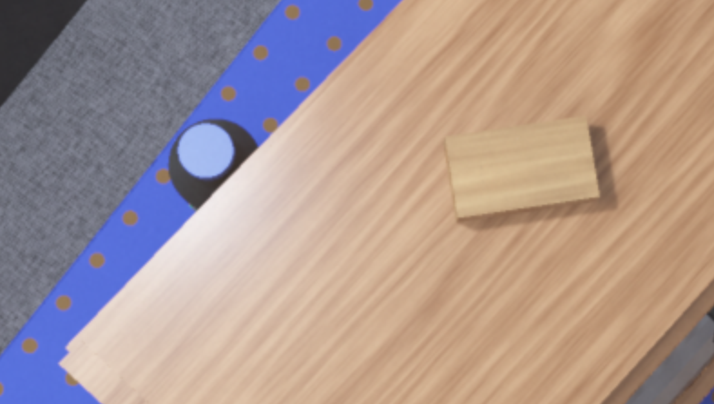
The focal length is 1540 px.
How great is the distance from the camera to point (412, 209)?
0.819m

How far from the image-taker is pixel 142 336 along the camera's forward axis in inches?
31.98

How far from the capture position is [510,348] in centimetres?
80.9

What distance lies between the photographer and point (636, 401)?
1.002 m

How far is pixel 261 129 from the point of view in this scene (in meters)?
1.057

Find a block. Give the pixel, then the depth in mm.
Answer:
[521,169], 799 mm
